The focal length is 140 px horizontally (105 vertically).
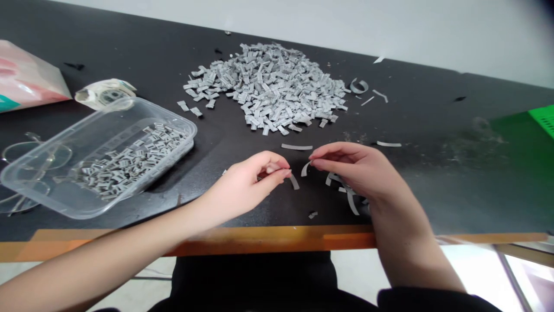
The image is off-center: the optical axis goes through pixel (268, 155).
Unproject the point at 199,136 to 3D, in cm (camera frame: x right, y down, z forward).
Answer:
(-12.1, -4.4, 24.0)

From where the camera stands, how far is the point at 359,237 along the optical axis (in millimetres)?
222

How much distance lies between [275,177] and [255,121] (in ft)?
0.509

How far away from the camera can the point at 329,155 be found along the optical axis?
0.208 metres

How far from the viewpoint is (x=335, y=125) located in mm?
290

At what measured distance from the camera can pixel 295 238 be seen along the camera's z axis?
0.206m

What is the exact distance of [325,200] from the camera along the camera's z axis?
1.012 ft

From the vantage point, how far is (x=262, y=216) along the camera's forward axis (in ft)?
0.951

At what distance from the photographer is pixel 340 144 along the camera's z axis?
175 mm

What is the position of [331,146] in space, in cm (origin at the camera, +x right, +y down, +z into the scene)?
(8.3, -1.7, 17.7)

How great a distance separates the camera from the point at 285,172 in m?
0.175

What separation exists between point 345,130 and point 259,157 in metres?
0.229

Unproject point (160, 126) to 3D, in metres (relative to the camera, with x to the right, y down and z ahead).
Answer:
(-0.175, -0.062, 0.221)

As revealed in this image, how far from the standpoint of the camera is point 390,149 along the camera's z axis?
0.289 m
